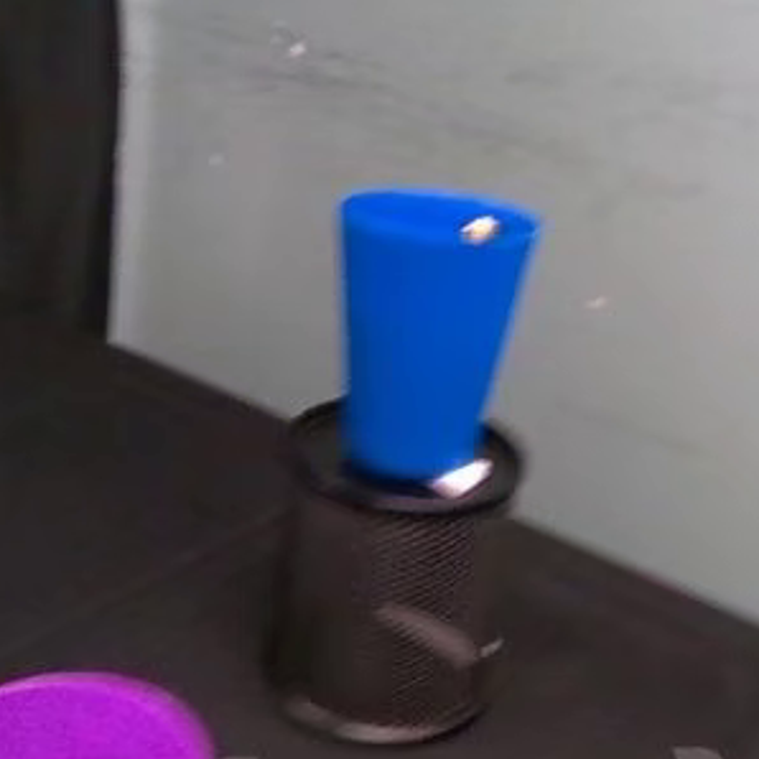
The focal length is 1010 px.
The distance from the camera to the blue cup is 11.3 in.
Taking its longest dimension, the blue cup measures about 3.8 in.
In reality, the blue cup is 1.9 in wide.
